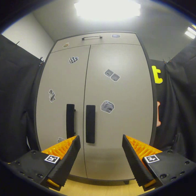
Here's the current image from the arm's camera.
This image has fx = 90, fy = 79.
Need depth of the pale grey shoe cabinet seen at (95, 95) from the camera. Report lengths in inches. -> 12.0 in.
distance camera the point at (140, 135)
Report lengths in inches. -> 9.8 in.
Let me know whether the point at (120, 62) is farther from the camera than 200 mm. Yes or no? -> Yes.
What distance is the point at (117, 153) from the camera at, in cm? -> 24.7 cm.
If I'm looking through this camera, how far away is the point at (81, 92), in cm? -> 31.5 cm.
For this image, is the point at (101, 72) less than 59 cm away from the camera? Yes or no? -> Yes.
